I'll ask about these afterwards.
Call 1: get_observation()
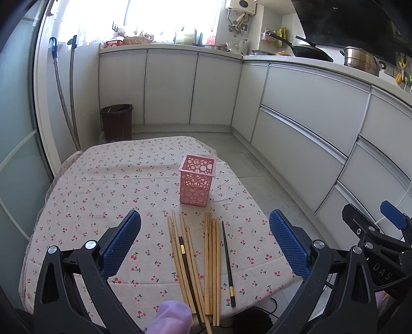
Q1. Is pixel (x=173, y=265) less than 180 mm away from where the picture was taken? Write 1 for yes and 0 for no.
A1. 0

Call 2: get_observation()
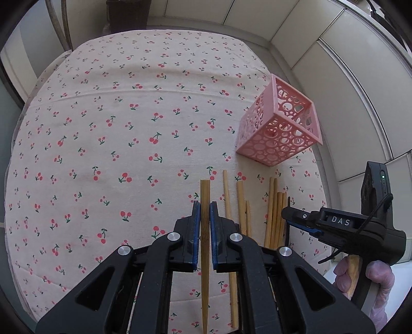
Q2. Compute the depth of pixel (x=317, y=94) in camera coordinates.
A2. approximately 618 mm

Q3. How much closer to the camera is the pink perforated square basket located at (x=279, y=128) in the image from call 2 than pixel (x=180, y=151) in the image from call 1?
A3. 433 mm

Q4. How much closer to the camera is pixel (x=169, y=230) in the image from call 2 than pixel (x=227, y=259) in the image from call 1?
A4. 101 mm

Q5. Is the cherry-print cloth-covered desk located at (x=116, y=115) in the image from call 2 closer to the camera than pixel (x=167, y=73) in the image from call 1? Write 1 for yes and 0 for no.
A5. 1

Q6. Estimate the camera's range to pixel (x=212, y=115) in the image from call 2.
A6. approximately 237 mm

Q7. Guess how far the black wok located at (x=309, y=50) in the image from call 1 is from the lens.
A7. approximately 658 mm

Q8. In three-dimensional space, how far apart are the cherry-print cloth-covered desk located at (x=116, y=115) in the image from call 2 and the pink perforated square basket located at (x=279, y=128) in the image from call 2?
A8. approximately 215 mm

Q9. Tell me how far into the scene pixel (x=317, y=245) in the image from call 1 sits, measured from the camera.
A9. approximately 62 mm

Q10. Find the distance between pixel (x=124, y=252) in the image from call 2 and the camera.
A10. approximately 63 mm

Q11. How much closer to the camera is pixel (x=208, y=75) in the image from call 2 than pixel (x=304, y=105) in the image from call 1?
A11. 394 mm

